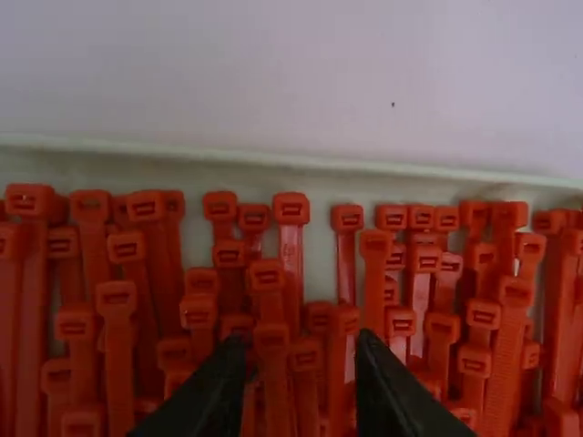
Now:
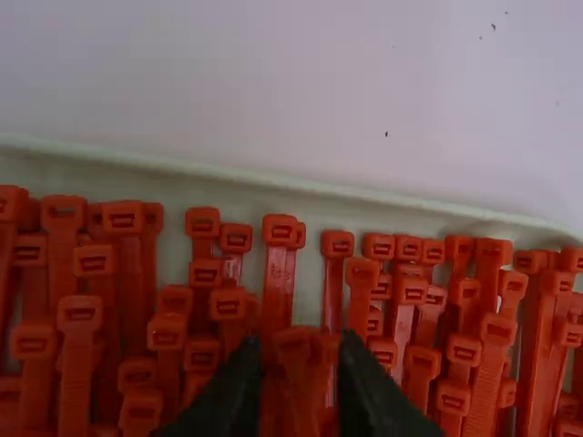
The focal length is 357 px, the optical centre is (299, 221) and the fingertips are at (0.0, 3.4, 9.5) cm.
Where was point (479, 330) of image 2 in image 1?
[497, 293]
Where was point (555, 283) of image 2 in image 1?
[576, 242]
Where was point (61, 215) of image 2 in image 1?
[88, 208]
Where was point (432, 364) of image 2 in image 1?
[451, 329]
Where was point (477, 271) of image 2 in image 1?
[493, 235]
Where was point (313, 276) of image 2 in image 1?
[326, 250]
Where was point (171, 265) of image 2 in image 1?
[196, 247]
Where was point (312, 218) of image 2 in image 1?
[322, 194]
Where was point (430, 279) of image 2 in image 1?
[445, 246]
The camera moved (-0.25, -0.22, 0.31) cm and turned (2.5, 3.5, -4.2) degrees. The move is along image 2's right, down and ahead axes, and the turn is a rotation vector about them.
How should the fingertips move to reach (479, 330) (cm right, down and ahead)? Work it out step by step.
Same point in image 1: (497, 293)
Lens distortion: small
Corrected for the turn = (497, 293) rotated by (-2.5, -3.5, 4.2) degrees = (465, 320)
Disparity in x = 465 - 479 = -14 px
Pixels from centre = 465 - 299 = 166 px
Depth = (focal length · move right - pixels from centre · move ahead) / disparity = (357 · (-0.25) - 166 · 0.31) / (-14) = (-89.25 - 51.46) / (-14) = -140.71 / (-14) = 10.1 cm
Right of the camera = (x - centre x) · depth / focal length = (479 - 299) · 10.1 / 357 = 5.1 cm
Down from the camera = (y - centre y) · depth / focal length = (330 - 221) · 10.1 / 357 = 3.1 cm
From the fingertips = (right, down, depth) - fingertips = (5.1, 3.1, 10.1) - (0.0, 3.4, 9.5) = (5.1, -0.3, 0.6) cm
Between the fingers? no
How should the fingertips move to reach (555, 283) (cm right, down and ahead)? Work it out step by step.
Same point in image 1: (576, 242)
Lens distortion: small
Corrected for the turn = (576, 242) rotated by (-2.5, -3.5, 4.2) degrees = (541, 275)
Disparity in x = 541 - 555 = -14 px
Pixels from centre = 541 - 299 = 242 px
Depth = (focal length · move right - pixels from centre · move ahead) / disparity = (357 · (-0.25) - 242 · 0.31) / (-14) = (-89.25 - 75.02) / (-14) = -164.27 / (-14) = 11.7 cm
Right of the camera = (x - centre x) · depth / focal length = (555 - 299) · 11.7 / 357 = 8.4 cm
Down from the camera = (y - centre y) · depth / focal length = (283 - 221) · 11.7 / 357 = 2.0 cm
From the fingertips = (right, down, depth) - fingertips = (8.4, 2.0, 11.7) - (0.0, 3.4, 9.5) = (8.4, -1.4, 2.2) cm
Between the fingers? no
